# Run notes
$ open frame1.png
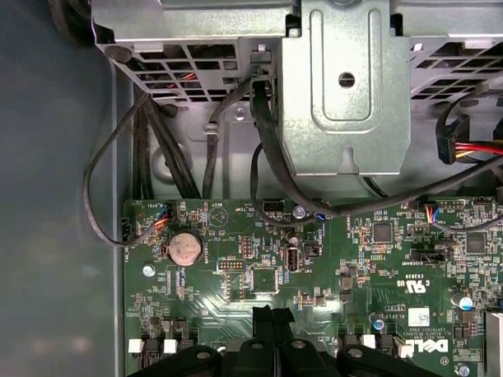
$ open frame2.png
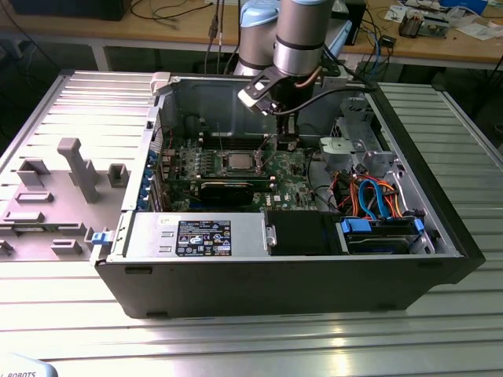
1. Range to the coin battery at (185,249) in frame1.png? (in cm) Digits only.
19.7
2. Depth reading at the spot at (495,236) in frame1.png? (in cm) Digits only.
20.0
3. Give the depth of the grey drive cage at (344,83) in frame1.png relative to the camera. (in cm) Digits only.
12.3
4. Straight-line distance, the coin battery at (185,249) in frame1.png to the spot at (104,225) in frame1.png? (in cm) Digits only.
4.9
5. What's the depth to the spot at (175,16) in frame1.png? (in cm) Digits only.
12.6
